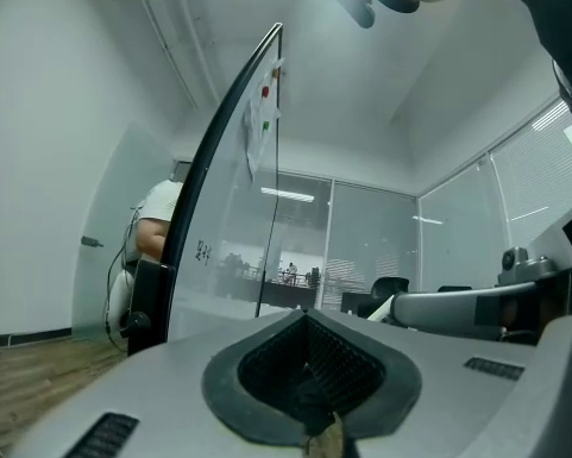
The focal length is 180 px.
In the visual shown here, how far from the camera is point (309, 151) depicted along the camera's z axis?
2328 millimetres

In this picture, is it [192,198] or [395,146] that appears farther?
[395,146]

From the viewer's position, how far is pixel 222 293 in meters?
0.35

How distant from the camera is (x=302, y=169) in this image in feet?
7.44

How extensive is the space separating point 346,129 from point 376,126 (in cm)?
53.8

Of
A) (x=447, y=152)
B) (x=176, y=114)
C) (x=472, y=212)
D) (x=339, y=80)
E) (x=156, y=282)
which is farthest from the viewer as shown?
(x=176, y=114)

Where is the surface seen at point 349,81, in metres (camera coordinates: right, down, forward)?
(0.830, -2.071, 1.956)

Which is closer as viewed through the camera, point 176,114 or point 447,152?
point 447,152

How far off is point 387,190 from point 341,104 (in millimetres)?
1540

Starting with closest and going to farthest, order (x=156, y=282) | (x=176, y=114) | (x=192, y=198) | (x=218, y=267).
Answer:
(x=156, y=282), (x=192, y=198), (x=218, y=267), (x=176, y=114)

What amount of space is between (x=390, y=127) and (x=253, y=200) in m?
3.04

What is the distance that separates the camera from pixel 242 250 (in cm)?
48.2

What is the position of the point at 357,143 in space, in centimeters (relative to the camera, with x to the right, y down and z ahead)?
(103.3, -127.3, 234.2)

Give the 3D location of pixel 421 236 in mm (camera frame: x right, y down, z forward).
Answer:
(1804, 109, 1999)

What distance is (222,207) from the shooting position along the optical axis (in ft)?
0.93

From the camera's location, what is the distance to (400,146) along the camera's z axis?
232.1 cm

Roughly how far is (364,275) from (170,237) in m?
2.17

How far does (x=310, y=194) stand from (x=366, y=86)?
1801mm

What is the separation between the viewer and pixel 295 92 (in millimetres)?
2290

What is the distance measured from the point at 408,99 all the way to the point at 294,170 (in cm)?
212.6

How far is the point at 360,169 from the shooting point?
2.25 m

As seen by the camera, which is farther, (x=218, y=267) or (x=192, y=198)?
(x=218, y=267)

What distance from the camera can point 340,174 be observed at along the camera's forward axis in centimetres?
223.5
